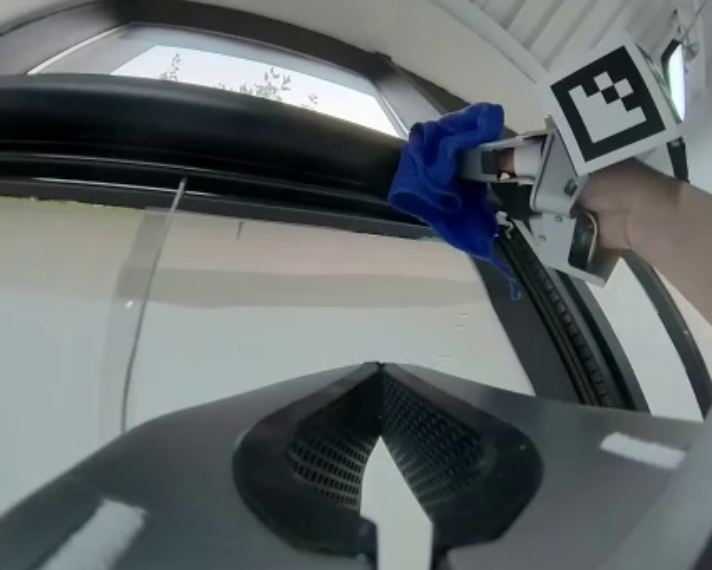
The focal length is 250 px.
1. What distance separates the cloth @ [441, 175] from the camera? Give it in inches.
approx. 7.2 in
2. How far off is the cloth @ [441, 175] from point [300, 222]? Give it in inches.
approx. 5.8 in
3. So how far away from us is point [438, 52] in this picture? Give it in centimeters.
approx. 75.2 cm
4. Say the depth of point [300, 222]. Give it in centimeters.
approx. 25.5 cm
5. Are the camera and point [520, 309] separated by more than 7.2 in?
yes
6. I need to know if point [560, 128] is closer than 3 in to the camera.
no
